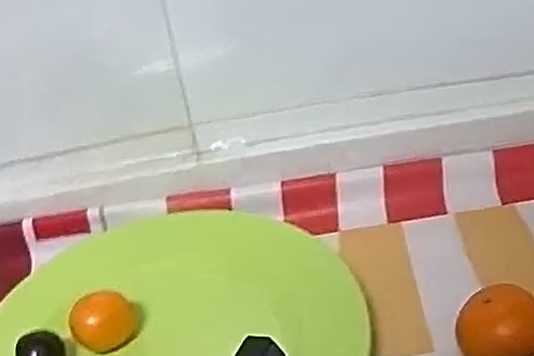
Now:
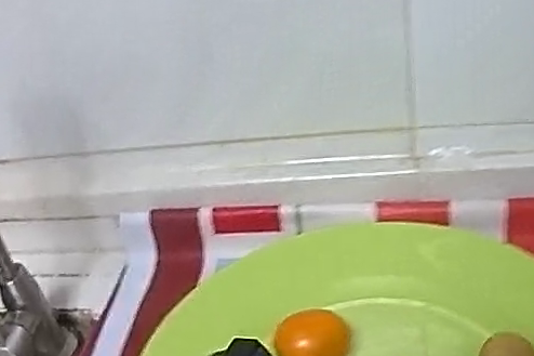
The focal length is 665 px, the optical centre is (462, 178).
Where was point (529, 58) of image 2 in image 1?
[283, 49]
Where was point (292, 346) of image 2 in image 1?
[83, 325]
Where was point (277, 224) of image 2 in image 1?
[86, 226]
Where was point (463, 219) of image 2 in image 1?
[243, 203]
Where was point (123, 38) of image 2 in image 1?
out of view
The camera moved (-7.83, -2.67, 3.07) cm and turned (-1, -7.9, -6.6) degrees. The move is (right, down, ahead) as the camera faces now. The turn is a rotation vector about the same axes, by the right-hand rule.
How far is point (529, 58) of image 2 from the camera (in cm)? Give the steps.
Match in image 1: (283, 49)
Lens distortion: too large to triangulate
Depth ≈ 35.2 cm
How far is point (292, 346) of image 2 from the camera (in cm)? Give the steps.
Match in image 1: (83, 325)
Lens distortion: too large to triangulate
Depth ≈ 27.7 cm
